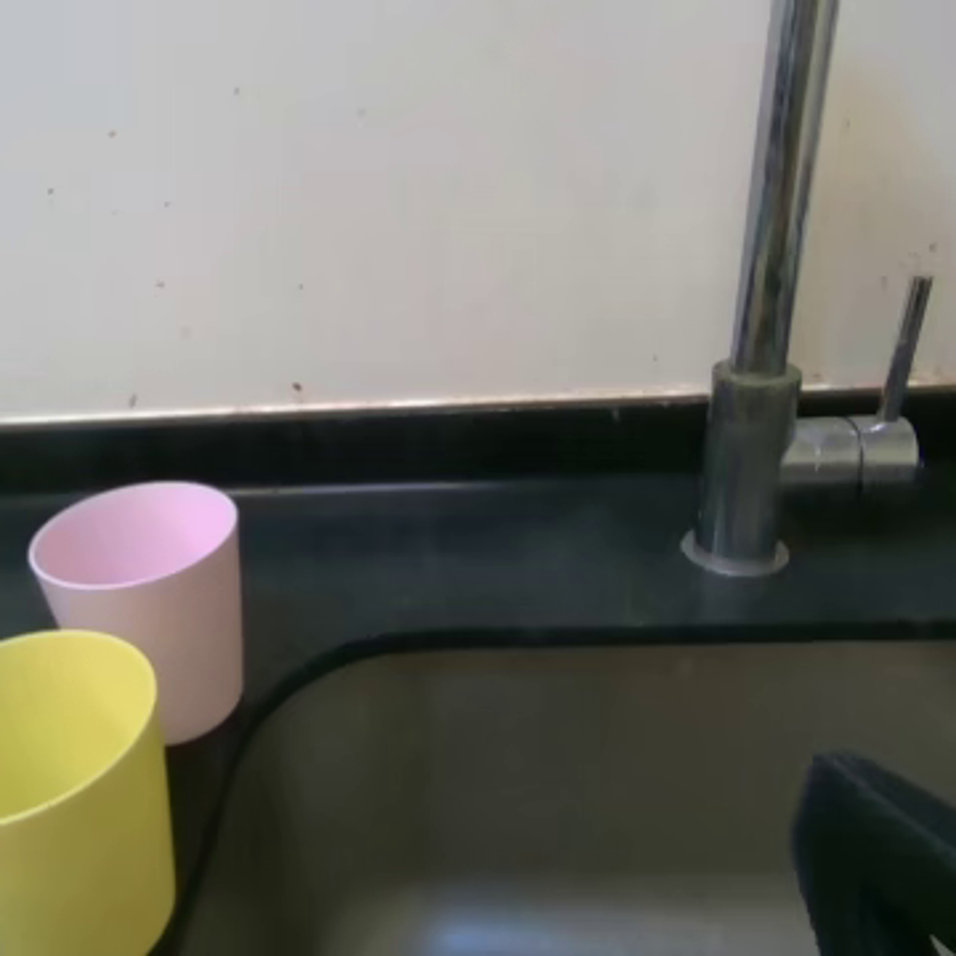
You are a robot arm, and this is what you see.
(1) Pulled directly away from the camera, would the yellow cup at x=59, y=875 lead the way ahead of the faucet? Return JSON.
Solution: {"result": "no"}
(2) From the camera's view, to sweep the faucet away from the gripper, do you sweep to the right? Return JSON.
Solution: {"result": "yes"}
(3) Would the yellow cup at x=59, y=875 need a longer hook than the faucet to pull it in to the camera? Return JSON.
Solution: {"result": "no"}
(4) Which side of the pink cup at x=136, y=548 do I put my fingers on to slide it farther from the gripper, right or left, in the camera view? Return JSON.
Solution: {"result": "right"}
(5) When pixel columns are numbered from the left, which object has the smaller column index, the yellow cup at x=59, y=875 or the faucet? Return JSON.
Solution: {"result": "the yellow cup"}
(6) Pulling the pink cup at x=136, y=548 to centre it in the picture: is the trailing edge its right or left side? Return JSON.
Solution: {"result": "left"}
